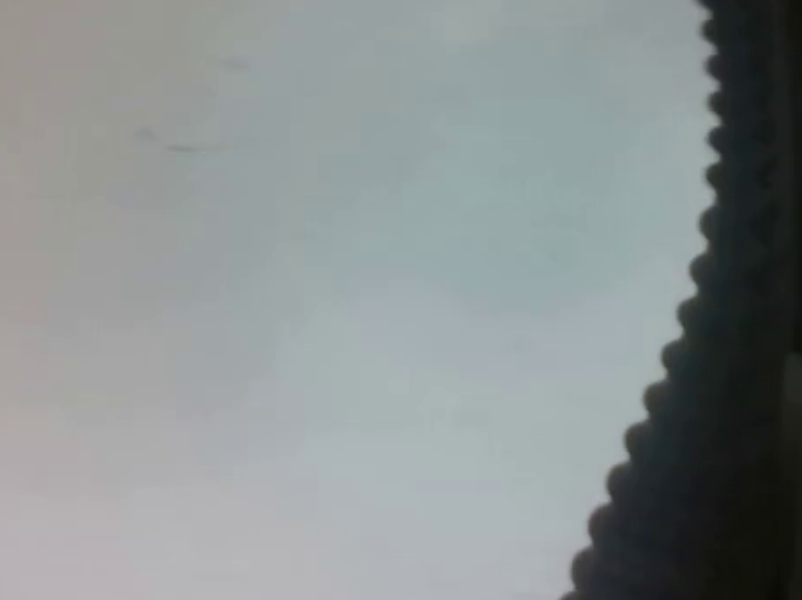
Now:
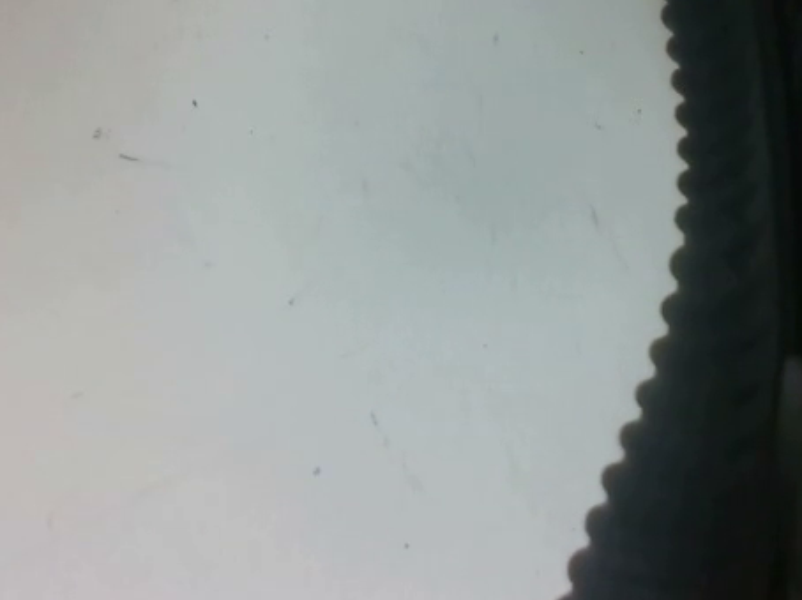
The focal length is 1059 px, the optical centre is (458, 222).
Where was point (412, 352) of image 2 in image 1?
[539, 260]
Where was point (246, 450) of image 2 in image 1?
[393, 417]
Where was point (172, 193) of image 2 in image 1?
[226, 169]
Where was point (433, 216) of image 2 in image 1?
[519, 101]
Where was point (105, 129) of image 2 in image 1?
[133, 123]
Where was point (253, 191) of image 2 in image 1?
[312, 139]
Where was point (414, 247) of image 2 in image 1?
[507, 144]
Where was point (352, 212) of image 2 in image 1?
[427, 127]
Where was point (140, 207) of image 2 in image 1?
[198, 195]
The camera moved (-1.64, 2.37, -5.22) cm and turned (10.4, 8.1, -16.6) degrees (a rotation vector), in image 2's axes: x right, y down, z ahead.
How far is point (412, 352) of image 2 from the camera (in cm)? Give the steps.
Same point in image 1: (539, 260)
Lens distortion: small
With the camera's turn undone = (539, 260) rotated by (-10.4, -8.1, 16.6) degrees = (348, 454)
Shift in y = 454 − 352 = 102 px
Pixels from centre = 454 − 222 = 232 px
Depth = (focal length × move down − pixels from centre × move ahead) ÷ shift = (1059 × 2.37 − 232 × (-5.22)) ÷ 102 = (2509.83 − (-1211.04)) ÷ 102 = 3720.87 ÷ 102 = 36.5 cm
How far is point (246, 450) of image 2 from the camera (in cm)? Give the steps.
Same point in image 1: (393, 417)
Lens distortion: small
With the camera's turn undone = (393, 417) rotated by (-10.4, -8.1, 16.6) degrees = (148, 578)
Shift in y = 578 − 450 = 128 px
Pixels from centre = 578 − 222 = 356 px
Depth = (focal length × move down − pixels from centre × move ahead) ÷ shift = (1059 × 2.37 − 356 × (-5.22)) ÷ 128 = (2509.83 − (-1858.32)) ÷ 128 = 4368.15 ÷ 128 = 34.1 cm
